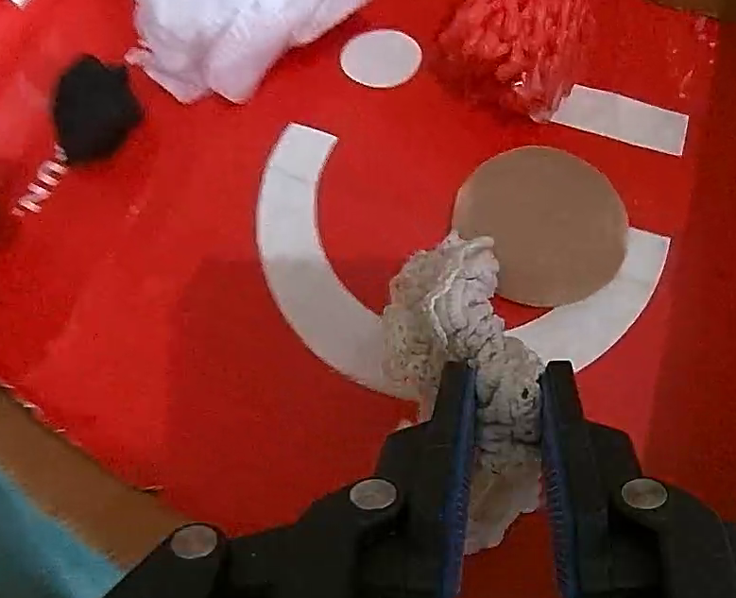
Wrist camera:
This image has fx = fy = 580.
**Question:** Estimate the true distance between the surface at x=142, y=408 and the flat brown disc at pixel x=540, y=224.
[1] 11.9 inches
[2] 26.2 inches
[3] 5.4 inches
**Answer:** 3

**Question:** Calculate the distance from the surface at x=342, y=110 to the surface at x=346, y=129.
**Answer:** 0.4 inches

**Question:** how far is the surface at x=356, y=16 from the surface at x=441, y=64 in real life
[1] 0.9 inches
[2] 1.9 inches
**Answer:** 2

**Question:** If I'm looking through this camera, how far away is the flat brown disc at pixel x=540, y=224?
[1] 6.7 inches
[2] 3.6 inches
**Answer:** 1

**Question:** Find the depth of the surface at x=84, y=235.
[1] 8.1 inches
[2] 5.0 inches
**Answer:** 1

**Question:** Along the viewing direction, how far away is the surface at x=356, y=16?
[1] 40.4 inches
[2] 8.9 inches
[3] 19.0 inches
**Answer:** 2

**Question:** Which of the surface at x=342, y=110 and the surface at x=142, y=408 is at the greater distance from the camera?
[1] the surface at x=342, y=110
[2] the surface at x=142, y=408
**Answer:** 1

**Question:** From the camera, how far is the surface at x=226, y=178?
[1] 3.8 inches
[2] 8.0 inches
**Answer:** 2

